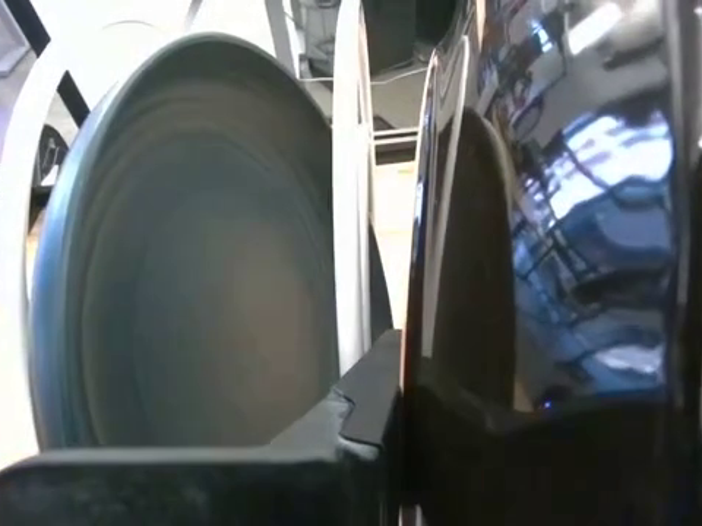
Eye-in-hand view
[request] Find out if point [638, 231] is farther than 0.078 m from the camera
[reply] no
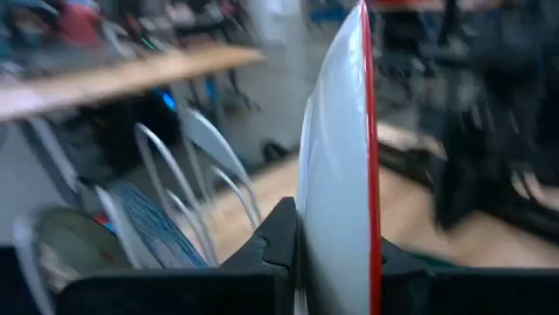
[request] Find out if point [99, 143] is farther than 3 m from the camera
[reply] no
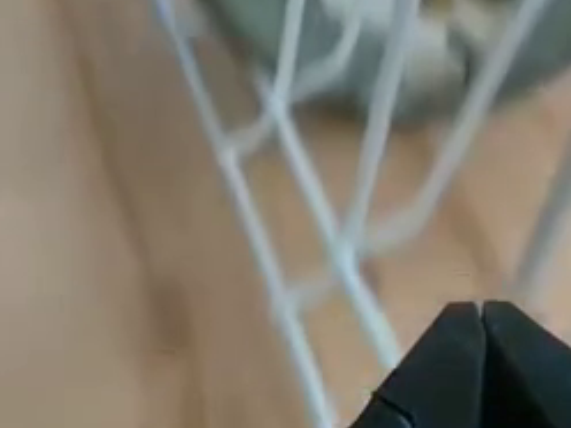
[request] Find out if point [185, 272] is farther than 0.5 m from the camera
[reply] no
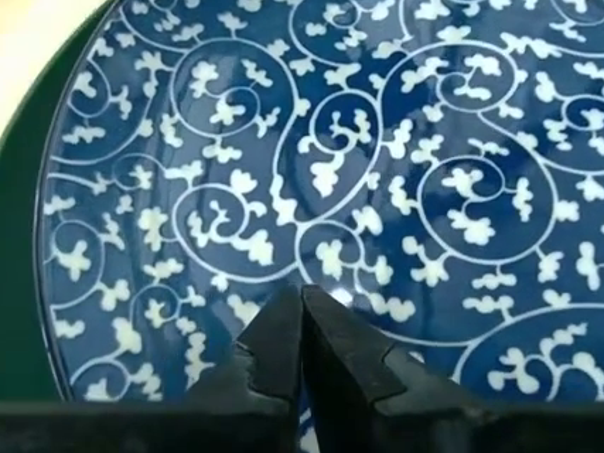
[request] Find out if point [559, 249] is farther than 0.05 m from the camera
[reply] yes
